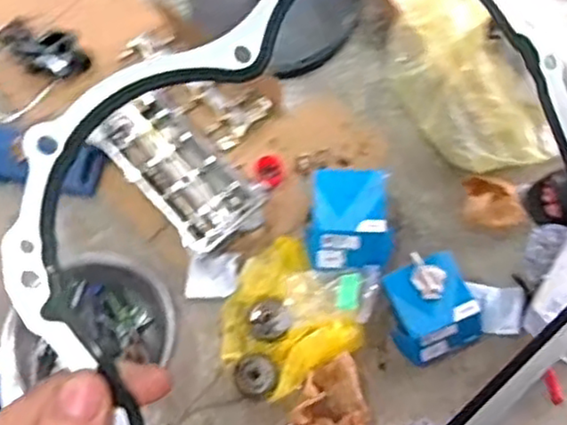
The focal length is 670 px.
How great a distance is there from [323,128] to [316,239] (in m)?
0.346

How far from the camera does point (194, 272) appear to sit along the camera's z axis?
5.290 feet

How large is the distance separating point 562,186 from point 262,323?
803 mm

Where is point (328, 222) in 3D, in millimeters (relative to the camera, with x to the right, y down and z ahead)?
(109, 27, 1589)

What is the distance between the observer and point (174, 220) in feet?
5.395

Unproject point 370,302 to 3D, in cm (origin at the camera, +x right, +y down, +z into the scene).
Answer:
(19.3, 20.1, 146.3)

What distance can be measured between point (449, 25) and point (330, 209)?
2.018 ft

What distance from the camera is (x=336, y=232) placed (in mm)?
1576

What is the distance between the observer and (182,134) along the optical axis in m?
1.707

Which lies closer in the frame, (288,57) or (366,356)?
(366,356)

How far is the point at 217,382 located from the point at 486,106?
939 mm

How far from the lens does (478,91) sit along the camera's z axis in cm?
168.4

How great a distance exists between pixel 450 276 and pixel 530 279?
223 mm

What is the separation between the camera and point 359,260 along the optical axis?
155.5cm

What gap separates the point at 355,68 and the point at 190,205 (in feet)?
1.932

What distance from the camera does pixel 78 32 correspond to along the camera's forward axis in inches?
81.08

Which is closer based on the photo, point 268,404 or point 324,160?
point 268,404

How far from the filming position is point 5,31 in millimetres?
1927

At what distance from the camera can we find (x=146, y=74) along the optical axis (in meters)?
0.248

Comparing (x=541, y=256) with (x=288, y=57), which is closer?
(x=541, y=256)

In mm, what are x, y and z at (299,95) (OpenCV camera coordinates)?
(45, -306, 1810)
